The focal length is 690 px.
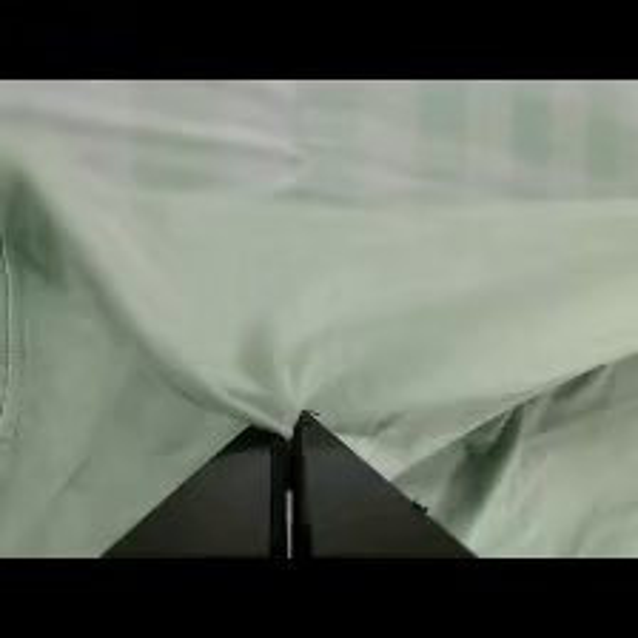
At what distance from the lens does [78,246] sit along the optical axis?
0.849 ft

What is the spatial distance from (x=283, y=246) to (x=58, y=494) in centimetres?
14.5

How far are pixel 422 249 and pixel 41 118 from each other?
0.201 m

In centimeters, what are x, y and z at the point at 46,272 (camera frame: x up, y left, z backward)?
(2.2, 9.5, -25.9)

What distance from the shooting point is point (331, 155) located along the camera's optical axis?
328mm

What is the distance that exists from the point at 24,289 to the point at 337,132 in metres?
0.163

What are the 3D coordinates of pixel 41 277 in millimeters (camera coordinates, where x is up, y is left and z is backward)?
(20, 97, -259)

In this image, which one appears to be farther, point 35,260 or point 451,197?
point 451,197

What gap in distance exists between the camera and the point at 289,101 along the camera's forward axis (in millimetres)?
314

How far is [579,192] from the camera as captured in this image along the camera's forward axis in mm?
444

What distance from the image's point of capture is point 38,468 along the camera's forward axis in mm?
256

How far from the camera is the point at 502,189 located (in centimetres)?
40.0

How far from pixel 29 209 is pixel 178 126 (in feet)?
0.231

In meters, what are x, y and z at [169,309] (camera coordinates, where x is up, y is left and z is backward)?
(0.009, 0.053, -0.283)

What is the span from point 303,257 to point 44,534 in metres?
0.163

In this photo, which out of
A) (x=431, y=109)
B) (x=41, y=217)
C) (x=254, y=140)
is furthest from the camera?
(x=431, y=109)

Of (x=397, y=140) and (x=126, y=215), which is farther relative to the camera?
(x=397, y=140)

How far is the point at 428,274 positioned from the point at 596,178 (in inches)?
6.73

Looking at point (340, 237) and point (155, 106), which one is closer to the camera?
point (155, 106)

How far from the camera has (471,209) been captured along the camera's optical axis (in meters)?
0.387

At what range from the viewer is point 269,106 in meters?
0.307

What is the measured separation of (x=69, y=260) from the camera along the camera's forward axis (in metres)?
0.259

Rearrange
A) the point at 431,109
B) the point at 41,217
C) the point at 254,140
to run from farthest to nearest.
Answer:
the point at 431,109 > the point at 254,140 > the point at 41,217
